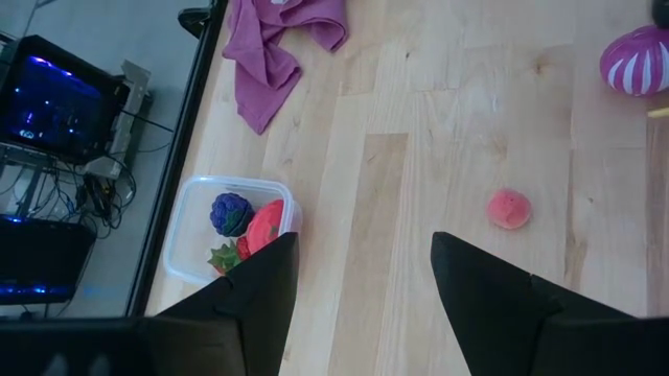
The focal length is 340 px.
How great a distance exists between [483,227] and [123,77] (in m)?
2.437

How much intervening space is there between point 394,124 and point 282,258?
0.974ft

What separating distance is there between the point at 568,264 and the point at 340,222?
20.3 centimetres

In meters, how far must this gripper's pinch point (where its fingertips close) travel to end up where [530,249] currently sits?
0.218

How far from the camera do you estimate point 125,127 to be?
2.110m

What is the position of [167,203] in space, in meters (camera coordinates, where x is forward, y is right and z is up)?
(0.500, -0.252, -0.017)

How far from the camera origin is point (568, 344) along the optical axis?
0.174 ft

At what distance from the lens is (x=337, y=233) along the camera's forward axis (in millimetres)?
359

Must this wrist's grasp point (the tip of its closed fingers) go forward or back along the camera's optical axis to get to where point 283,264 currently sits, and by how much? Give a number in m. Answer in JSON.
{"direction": "back", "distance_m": 0.027}

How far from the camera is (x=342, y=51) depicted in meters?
0.418

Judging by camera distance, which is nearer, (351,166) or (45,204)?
(351,166)

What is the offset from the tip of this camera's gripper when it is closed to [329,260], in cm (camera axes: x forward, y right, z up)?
(24.6, -1.8, -5.3)

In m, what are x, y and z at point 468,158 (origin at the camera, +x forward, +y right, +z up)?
(0.312, 0.122, 0.031)

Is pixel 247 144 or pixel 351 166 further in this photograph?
pixel 247 144

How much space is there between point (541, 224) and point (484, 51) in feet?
0.575

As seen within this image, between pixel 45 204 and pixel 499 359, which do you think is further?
pixel 45 204

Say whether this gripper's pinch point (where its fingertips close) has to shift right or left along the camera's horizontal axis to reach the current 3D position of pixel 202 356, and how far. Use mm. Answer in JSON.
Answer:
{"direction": "left", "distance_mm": 28}

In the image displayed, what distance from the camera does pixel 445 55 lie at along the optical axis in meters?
0.350

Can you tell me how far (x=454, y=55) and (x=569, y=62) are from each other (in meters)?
0.102

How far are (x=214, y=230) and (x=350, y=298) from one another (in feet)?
0.699

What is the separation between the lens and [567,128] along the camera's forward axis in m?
0.278

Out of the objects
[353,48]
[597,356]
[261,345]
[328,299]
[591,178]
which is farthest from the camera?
[353,48]

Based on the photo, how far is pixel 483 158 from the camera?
0.306m

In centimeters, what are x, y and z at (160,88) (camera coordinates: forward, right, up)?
(224.3, -118.1, 69.0)

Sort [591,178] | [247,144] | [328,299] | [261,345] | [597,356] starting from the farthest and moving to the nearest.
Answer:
1. [247,144]
2. [328,299]
3. [591,178]
4. [261,345]
5. [597,356]

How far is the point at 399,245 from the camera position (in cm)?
32.3

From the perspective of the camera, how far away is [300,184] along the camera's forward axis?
0.399 meters
